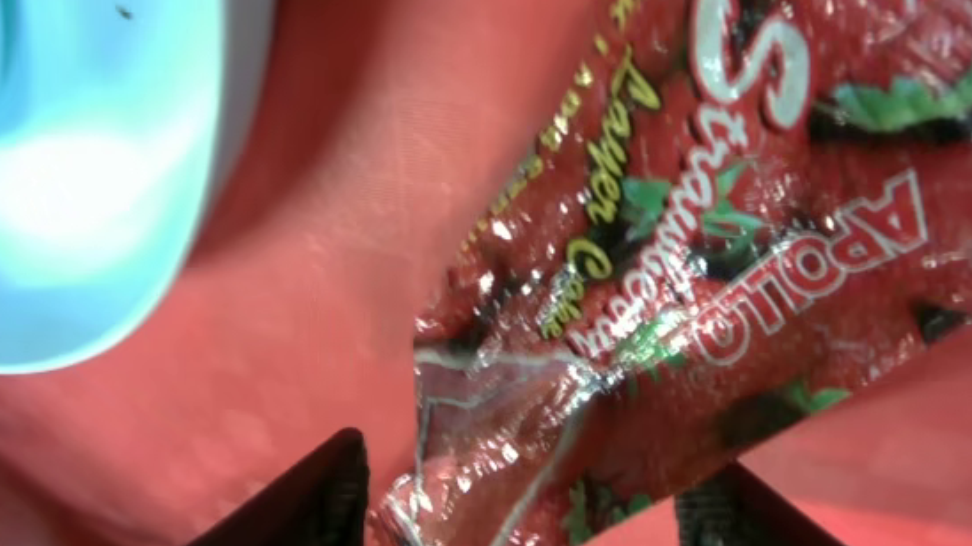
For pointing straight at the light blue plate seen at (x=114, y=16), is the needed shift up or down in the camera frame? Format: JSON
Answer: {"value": "up"}
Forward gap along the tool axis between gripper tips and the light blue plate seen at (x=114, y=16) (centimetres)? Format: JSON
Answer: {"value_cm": 1.5}
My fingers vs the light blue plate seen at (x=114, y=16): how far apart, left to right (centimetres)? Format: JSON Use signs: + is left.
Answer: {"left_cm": 5.8}
